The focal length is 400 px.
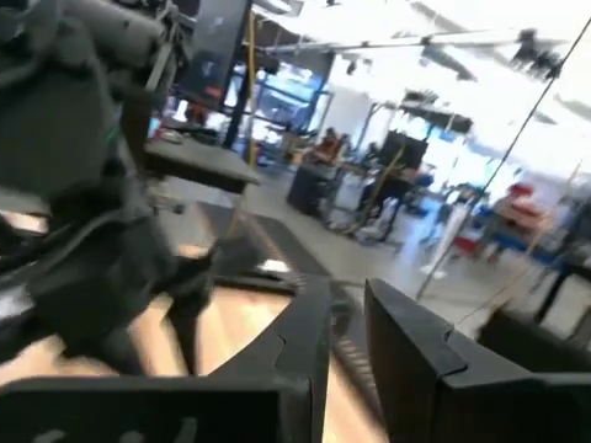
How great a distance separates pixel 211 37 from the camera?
114.4cm

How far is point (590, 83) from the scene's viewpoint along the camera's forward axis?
13.715ft

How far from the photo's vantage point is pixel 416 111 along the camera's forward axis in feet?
16.954

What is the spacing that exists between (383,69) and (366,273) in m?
2.833

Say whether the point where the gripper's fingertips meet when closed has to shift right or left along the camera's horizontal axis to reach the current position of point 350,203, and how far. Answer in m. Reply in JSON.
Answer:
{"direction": "right", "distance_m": 0.697}

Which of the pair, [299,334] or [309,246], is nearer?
[299,334]

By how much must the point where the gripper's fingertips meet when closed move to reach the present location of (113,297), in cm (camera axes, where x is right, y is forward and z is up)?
(-10.9, 10.0, -2.0)

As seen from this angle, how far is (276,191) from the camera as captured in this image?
18.640 ft

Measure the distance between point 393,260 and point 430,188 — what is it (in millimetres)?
1152

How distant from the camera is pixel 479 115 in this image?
4998 millimetres

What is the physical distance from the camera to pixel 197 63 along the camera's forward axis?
120.2cm

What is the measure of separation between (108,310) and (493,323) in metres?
2.503

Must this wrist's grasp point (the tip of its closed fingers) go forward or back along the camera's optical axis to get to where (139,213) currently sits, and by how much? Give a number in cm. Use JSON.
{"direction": "forward", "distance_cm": 13.7}

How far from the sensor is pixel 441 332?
0.232 ft

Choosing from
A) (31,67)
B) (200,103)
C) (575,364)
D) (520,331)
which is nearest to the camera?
(31,67)

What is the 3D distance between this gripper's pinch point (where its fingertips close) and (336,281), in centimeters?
346.3

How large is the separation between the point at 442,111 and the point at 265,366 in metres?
5.587

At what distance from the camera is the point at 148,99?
0.265 meters

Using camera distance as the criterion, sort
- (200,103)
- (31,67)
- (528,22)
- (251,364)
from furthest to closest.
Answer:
(528,22)
(200,103)
(31,67)
(251,364)

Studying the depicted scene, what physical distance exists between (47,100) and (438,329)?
0.193 meters

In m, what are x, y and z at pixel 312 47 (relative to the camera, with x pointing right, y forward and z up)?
(0.226, 5.273, 2.310)

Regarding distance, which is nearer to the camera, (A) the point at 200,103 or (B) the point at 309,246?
(A) the point at 200,103

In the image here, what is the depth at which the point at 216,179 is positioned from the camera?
3.867 ft

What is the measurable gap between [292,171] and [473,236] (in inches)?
103.93

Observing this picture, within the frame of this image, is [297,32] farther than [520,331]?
Yes

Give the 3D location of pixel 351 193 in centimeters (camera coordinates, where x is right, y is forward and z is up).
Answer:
(72.8, 511.4, 35.6)

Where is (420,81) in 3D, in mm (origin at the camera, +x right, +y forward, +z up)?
(1632, 5109, 1820)
